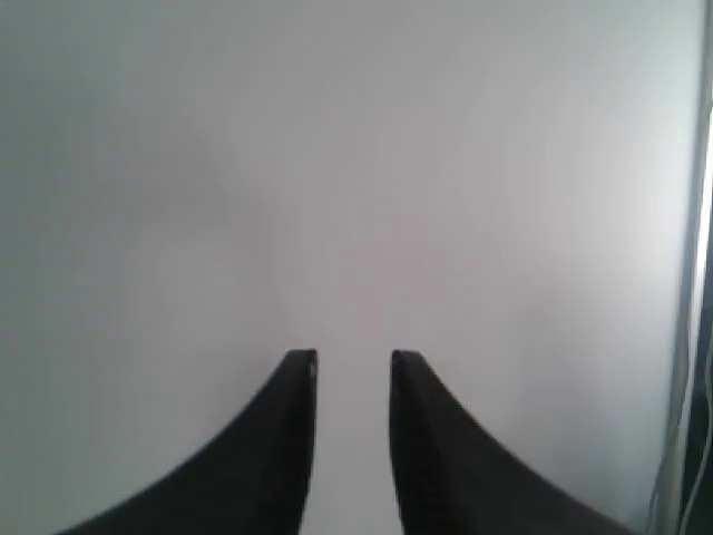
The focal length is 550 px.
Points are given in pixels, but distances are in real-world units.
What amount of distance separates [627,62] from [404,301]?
0.334 meters

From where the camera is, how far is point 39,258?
39.3 centimetres

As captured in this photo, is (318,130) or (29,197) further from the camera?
(318,130)

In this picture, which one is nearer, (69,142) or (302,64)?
(69,142)

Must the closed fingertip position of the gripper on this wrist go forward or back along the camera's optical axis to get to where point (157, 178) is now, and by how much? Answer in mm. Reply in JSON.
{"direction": "forward", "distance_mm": 294}

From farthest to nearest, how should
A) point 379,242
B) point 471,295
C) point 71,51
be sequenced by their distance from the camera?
point 471,295 > point 379,242 > point 71,51

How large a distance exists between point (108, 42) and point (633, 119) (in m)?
0.494

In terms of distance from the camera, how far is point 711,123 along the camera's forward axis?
0.593 meters

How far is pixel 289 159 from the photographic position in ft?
1.466

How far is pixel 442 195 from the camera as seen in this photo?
0.503 metres

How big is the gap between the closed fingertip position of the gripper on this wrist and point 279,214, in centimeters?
34.0

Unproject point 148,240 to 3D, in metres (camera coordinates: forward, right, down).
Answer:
(0.416, -0.155, -0.002)

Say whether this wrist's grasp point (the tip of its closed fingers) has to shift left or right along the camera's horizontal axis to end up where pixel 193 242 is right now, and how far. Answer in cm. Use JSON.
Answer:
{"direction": "left", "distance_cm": 12.7}

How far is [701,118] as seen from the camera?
0.597 m

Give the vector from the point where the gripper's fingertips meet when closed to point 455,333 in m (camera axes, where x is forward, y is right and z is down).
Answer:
(0.406, 0.095, 0.055)

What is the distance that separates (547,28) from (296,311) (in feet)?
1.161

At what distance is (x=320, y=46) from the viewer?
447 millimetres

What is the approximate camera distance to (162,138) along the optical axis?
41.1cm

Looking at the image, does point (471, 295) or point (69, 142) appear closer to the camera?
point (69, 142)

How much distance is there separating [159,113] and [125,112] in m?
0.023

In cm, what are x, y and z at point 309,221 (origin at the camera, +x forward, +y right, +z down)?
(45.9, -3.8, -1.8)

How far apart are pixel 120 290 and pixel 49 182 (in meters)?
0.091

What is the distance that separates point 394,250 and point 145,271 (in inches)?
8.22

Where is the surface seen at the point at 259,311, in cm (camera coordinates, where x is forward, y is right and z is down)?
(45.3, -7.9, 5.7)

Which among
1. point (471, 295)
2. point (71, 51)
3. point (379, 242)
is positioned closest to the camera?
point (71, 51)

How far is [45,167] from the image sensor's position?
0.387 meters

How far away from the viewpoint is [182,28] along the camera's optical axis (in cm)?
40.9
